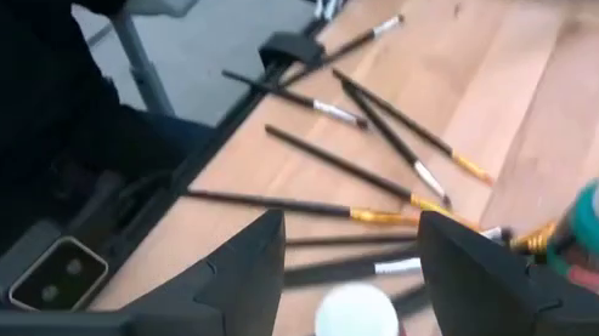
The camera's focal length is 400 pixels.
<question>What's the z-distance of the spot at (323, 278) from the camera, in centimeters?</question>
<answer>about 23.6 cm</answer>
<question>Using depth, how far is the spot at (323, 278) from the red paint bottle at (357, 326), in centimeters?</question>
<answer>about 11.6 cm</answer>
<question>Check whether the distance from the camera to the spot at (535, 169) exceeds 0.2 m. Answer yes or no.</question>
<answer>yes</answer>
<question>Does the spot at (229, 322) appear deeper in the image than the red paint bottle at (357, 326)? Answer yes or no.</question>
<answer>no</answer>
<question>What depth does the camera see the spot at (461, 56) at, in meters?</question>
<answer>about 0.329 m</answer>
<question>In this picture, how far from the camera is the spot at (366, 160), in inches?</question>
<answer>about 11.2 in</answer>
